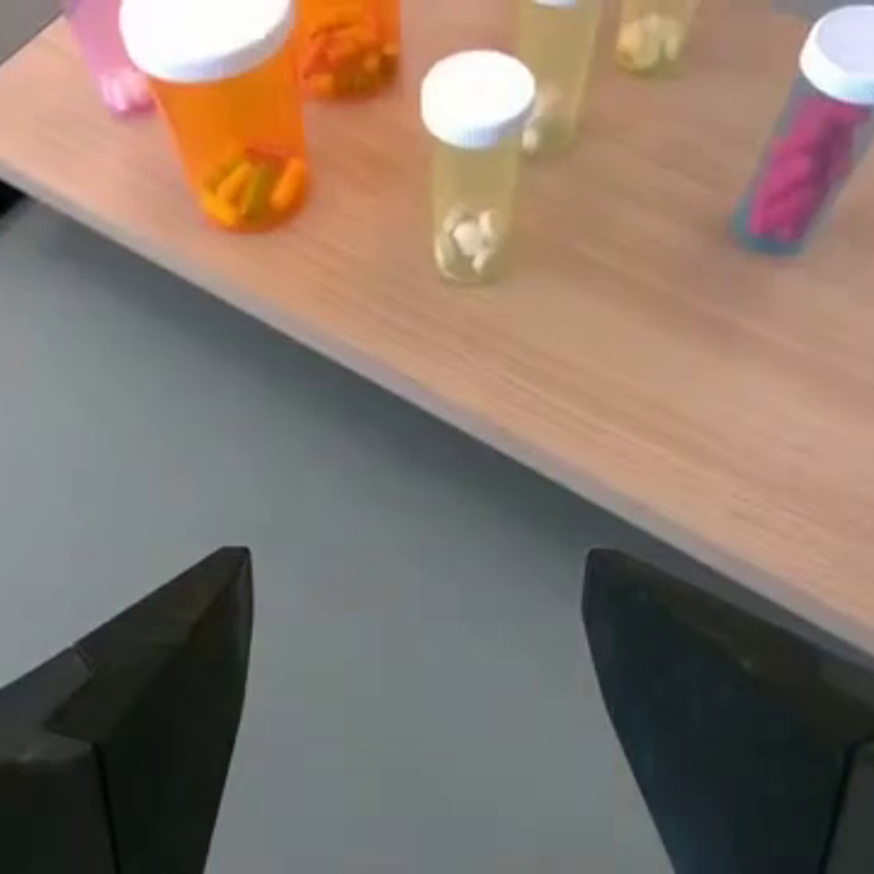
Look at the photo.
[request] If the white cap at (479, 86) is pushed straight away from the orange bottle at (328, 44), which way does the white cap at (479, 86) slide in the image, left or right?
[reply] Right.
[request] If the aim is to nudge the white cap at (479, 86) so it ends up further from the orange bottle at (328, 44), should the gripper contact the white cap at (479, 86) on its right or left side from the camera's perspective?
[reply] Left.
